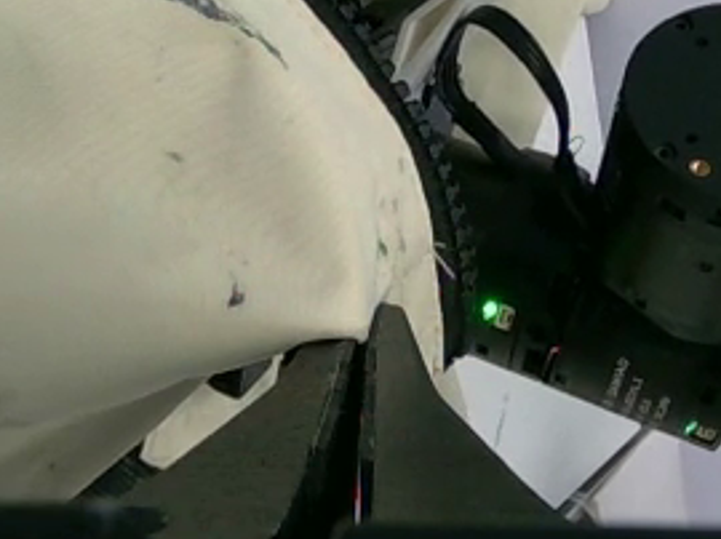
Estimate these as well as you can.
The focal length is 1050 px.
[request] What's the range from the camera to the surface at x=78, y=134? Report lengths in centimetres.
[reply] It's roughly 12.7 centimetres from the lens.
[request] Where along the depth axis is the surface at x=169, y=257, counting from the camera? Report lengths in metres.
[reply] Looks like 0.129 metres.
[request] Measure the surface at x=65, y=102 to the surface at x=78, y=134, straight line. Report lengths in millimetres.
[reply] Estimated: 4 millimetres.
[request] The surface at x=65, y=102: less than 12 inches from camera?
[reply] yes
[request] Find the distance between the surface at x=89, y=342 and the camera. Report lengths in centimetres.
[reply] I'd estimate 12.8 centimetres.
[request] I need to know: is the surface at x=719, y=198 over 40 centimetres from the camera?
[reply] no
